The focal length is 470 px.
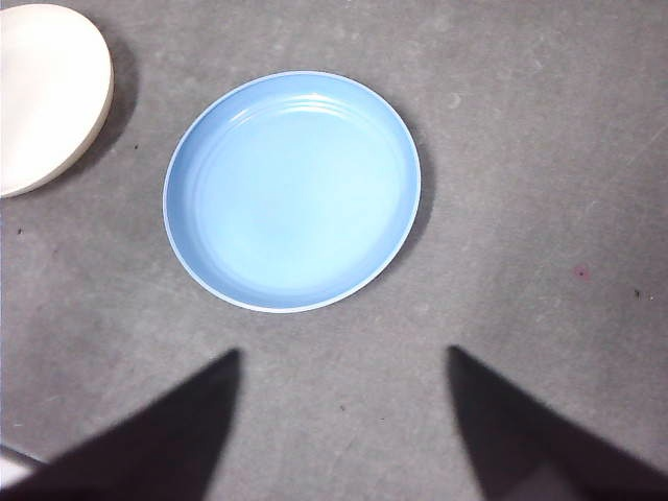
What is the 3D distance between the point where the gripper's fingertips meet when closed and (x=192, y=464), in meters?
0.04

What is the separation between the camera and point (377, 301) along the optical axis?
35.0cm

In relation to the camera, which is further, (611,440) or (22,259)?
(22,259)

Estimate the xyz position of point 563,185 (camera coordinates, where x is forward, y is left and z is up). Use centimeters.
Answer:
(35.7, -16.7, 4.8)

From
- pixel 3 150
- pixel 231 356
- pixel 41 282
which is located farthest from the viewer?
pixel 3 150

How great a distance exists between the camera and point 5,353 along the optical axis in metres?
0.37

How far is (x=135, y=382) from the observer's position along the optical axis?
0.35m

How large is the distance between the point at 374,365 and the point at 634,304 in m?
0.18

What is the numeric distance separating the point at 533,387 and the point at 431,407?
69 millimetres

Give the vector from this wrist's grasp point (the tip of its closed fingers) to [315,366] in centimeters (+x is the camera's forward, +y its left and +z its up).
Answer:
(21.8, 2.0, -5.6)

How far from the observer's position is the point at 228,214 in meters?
0.38

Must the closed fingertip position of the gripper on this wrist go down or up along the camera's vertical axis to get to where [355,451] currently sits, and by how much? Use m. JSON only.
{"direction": "down", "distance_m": 0.108}

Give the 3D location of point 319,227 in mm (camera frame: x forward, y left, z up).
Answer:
(367, 18, 17)

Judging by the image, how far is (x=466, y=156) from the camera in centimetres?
37.5

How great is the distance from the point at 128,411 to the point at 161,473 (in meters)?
0.31

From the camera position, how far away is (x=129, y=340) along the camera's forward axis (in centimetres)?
36.3

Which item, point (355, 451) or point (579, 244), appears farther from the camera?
point (579, 244)

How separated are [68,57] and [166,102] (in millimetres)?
115

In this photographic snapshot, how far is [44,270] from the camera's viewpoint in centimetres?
39.0

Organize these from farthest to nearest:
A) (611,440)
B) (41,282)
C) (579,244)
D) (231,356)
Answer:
1. (41,282)
2. (579,244)
3. (611,440)
4. (231,356)

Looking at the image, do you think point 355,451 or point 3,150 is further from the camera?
point 3,150

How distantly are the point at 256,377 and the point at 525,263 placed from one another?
21.3 cm

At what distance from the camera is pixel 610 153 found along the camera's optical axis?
359mm

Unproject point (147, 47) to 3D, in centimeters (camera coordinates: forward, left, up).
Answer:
(45.2, 18.6, 19.3)

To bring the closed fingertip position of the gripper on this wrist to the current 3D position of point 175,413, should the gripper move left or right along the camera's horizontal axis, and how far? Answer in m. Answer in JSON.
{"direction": "left", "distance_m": 0.032}

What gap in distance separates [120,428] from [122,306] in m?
0.32

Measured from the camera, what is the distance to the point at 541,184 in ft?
1.18
